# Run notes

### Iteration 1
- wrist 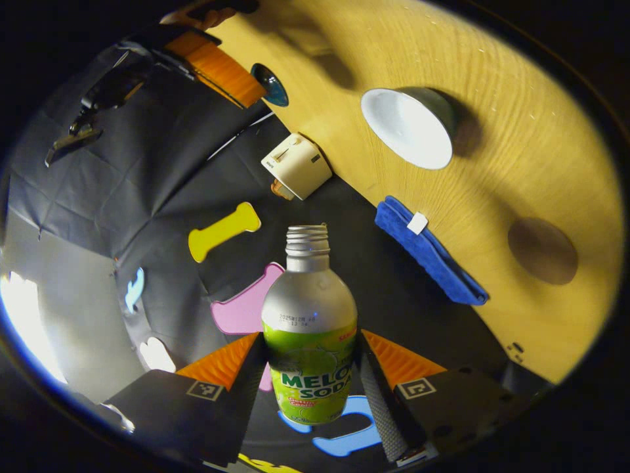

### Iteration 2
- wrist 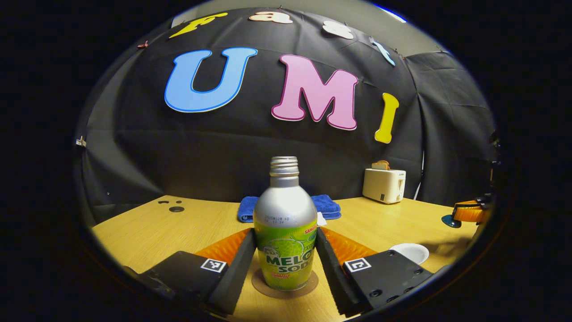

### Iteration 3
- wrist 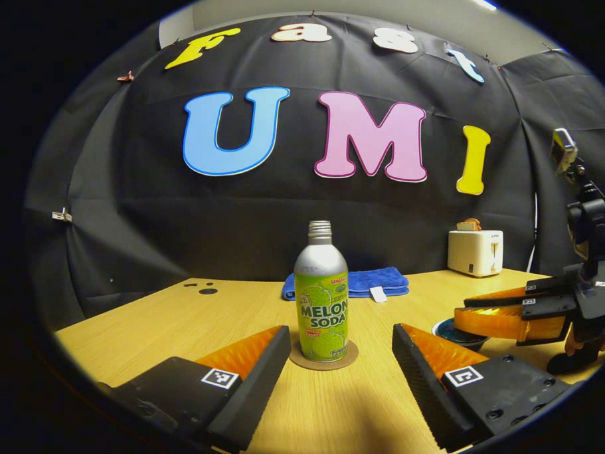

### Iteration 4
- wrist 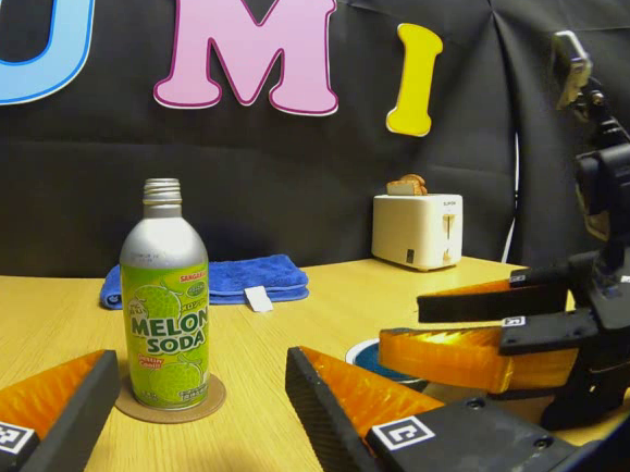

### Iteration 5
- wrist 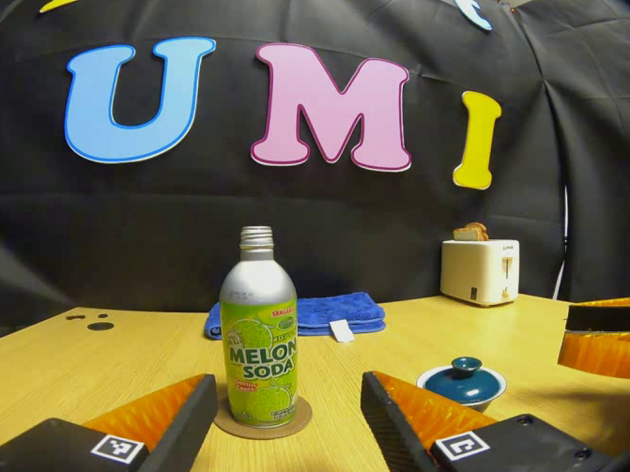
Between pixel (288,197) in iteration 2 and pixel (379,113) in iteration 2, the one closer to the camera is pixel (288,197) in iteration 2.
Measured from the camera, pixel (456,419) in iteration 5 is 3 inches away.
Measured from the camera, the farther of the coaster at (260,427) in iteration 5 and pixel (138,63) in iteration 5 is pixel (138,63) in iteration 5.
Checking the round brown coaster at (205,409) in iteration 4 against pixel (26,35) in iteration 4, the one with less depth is the round brown coaster at (205,409) in iteration 4.
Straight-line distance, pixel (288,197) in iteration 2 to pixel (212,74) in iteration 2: 20 inches.
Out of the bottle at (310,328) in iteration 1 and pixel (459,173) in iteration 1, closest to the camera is the bottle at (310,328) in iteration 1.
